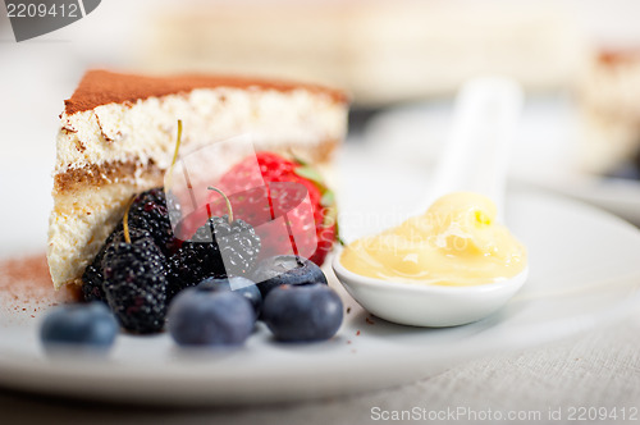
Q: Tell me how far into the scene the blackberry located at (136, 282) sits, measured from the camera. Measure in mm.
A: 172 mm
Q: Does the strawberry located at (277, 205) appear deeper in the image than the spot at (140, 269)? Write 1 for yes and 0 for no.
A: 1
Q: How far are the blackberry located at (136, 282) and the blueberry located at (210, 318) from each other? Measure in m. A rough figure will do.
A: 0.02 m
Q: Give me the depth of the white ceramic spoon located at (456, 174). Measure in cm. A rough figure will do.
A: 24 cm
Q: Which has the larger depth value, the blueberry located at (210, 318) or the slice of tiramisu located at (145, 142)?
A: the slice of tiramisu
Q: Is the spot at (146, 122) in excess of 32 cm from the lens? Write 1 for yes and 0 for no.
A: 0
